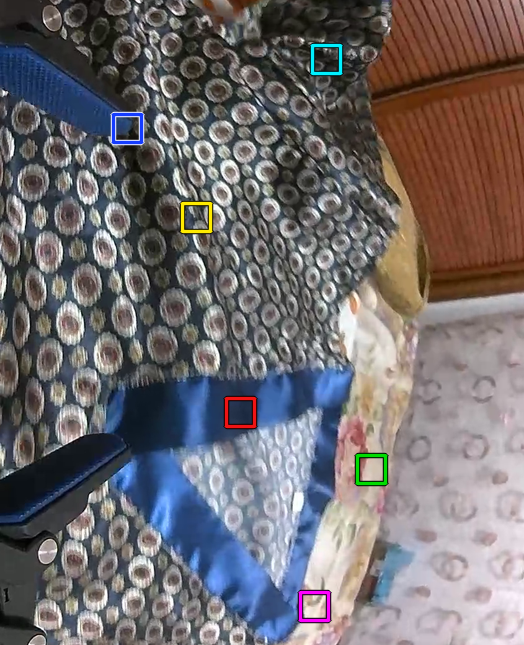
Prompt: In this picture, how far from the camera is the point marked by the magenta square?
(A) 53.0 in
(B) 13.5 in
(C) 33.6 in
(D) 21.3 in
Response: C

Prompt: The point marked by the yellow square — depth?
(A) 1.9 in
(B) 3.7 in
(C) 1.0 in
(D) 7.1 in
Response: D

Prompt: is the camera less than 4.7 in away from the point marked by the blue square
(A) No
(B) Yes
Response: B

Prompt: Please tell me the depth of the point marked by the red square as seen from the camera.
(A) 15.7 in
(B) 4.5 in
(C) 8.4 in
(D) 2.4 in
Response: C

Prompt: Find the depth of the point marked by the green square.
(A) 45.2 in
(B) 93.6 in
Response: A

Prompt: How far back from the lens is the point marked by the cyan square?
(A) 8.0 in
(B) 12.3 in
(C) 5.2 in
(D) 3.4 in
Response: A

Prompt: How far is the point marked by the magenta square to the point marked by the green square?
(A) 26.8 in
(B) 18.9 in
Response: B

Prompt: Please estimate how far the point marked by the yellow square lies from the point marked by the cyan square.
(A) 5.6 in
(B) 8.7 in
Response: A

